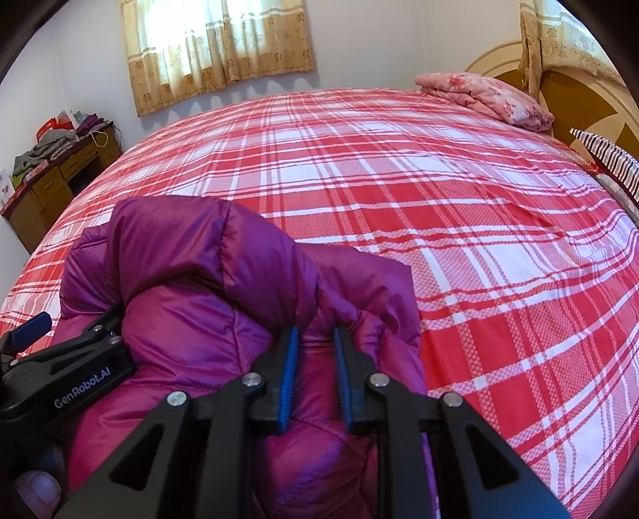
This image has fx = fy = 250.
(1) The spot at x=162, y=327 — depth? Roughly is fine.
Solution: The spot at x=162, y=327 sits about 9 cm away.
(2) Check whether the distance from the camera to the spot at x=222, y=170 is below 70 cm.
Solution: yes
(3) How far off is the spot at x=185, y=352 from whoever took this picture? Roughly is fine.
Solution: Maybe 9 cm.
(4) Distance from camera: which is greater, the spot at x=354, y=330 or the spot at x=354, y=185?
Solution: That would be the spot at x=354, y=185.
(5) Give the depth of the spot at x=347, y=413 relative to the camera. Roughly is fine.
Solution: It's 7 cm away.
(6) Estimate depth: the spot at x=335, y=218. Roughly is fine.
Solution: I'd say 21 cm.
(7) Now find how far the spot at x=222, y=170 is from the spot at x=354, y=330. Roughly is fine.
Solution: Close to 29 cm.
(8) Find the real distance, not the image one, between the spot at x=185, y=352 and the spot at x=335, y=218. Roughly is fine.
Solution: approx 16 cm
